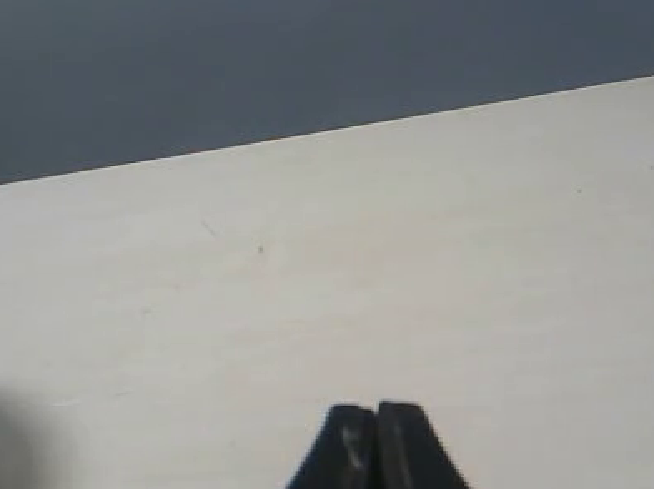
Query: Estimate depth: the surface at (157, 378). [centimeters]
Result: 41.9 cm.
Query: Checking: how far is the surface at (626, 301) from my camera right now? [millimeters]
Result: 400 mm.
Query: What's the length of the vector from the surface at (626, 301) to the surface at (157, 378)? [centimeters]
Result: 23.7 cm.
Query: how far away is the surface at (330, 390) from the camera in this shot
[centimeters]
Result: 38.9 cm.
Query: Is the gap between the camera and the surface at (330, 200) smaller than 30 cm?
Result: No.
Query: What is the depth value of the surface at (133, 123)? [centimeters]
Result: 96.2 cm.
